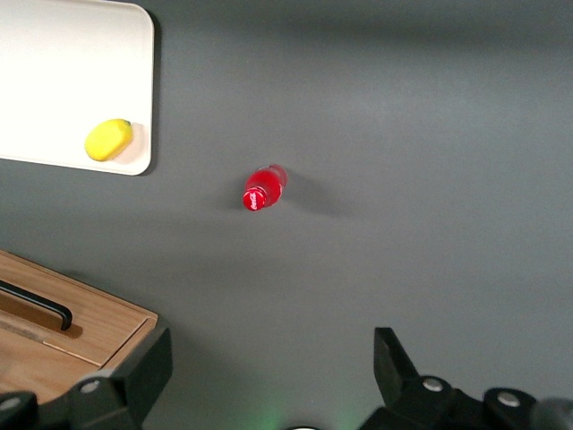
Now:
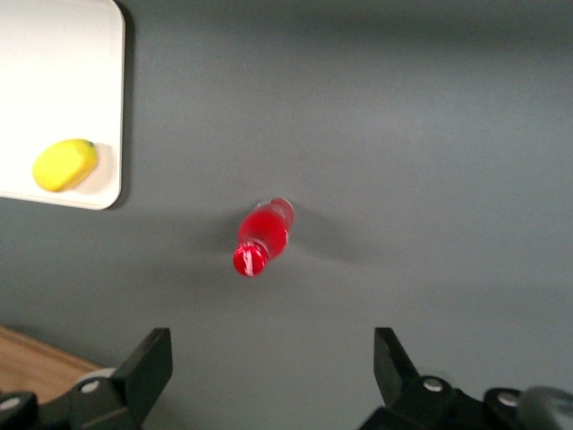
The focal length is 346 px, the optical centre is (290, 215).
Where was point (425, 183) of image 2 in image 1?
[390, 152]
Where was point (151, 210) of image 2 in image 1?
[175, 176]
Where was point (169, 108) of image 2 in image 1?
[189, 95]
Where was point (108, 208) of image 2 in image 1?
[141, 174]
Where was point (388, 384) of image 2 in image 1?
on the gripper
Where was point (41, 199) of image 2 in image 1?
[88, 167]
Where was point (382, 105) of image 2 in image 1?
[355, 91]
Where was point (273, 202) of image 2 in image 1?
[271, 166]
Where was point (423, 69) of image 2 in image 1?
[386, 62]
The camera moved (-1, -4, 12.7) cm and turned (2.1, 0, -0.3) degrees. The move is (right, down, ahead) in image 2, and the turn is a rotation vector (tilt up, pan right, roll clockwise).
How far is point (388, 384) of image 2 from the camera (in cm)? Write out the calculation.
In image 1: it moves with the camera, so can't triangulate
Depth by eye: about 11.5 cm
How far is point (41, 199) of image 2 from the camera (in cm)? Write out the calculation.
In image 1: (88, 167)
Lens distortion: small
With the camera's turn undone = (88, 167) rotated by (-2.1, 0, 0.3) degrees = (89, 179)
Parallax in x = 89 - 41 = 48 px
Pixels from centre = 89 - 290 = -201 px
Depth = (focal length * move right - pixels from centre * move ahead) / parallax = (346 * (-1) - (-201) * 12.7) / 48 = (-346 - (-2552.7)) / 48 = 2206.7 / 48 = 46.0 cm
